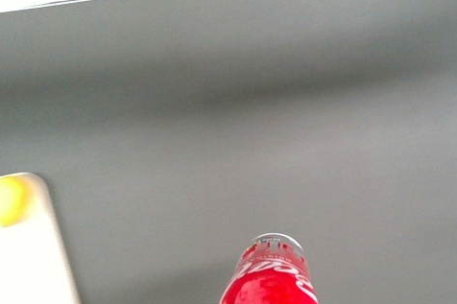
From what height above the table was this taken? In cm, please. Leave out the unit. 62.7
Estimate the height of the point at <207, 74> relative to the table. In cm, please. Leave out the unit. 0.0
